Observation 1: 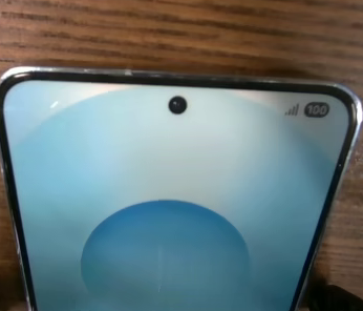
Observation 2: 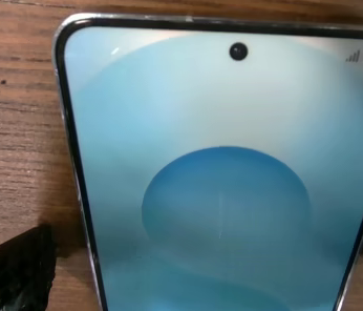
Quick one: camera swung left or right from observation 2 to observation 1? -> right
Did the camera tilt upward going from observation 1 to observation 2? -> no
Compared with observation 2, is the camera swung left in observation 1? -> no
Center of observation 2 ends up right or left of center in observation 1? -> left
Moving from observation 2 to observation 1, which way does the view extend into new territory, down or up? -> up
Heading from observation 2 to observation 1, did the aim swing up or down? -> up
